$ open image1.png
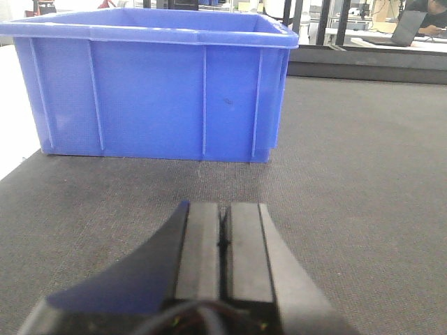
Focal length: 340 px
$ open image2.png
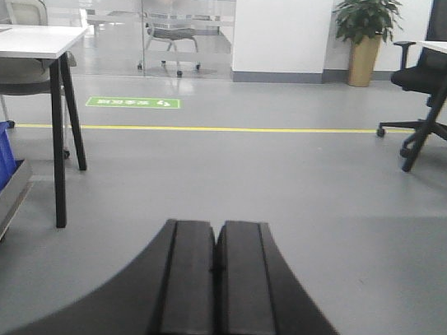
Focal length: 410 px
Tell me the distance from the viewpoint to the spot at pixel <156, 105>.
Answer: Roughly 342.4 cm
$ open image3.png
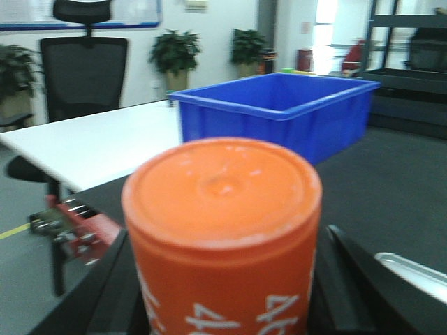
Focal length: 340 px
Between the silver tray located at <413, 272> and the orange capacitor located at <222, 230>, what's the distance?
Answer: Roughly 53.6 cm
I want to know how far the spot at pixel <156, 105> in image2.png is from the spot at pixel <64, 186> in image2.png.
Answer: Roughly 179.6 cm
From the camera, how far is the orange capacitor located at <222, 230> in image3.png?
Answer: Roughly 7.0 cm
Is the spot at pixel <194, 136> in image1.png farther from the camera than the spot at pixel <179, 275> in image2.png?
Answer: Yep
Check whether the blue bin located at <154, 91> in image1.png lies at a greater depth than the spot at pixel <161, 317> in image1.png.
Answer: Yep
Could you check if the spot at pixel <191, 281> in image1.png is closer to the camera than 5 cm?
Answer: Nope
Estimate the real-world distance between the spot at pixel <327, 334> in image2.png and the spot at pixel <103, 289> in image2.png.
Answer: Roughly 4.5 cm
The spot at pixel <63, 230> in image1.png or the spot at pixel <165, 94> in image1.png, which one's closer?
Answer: The spot at pixel <63, 230> in image1.png
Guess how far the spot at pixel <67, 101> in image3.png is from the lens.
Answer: Roughly 184.1 cm
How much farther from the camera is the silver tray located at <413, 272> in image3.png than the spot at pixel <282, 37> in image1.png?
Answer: 10.4 cm
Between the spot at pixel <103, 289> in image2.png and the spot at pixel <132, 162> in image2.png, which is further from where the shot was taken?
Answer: The spot at pixel <132, 162> in image2.png
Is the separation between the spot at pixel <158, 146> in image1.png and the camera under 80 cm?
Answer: Yep
